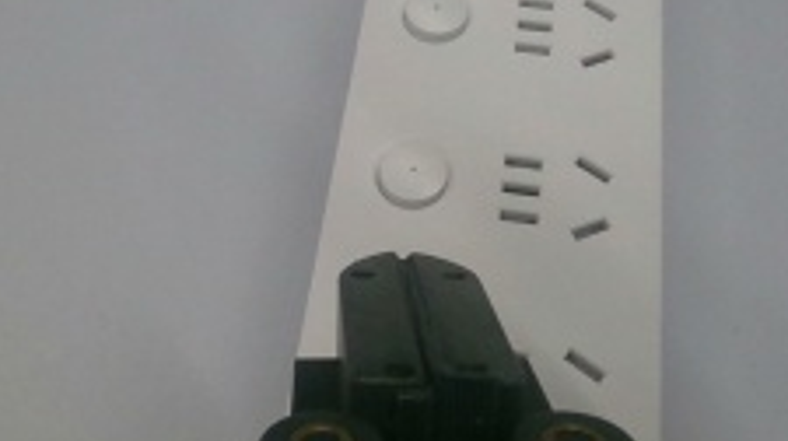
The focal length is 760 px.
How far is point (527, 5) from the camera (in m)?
0.175
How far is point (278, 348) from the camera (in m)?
0.176
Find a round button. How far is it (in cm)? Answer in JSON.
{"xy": [411, 173], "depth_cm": 15.6}
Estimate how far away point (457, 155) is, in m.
0.159
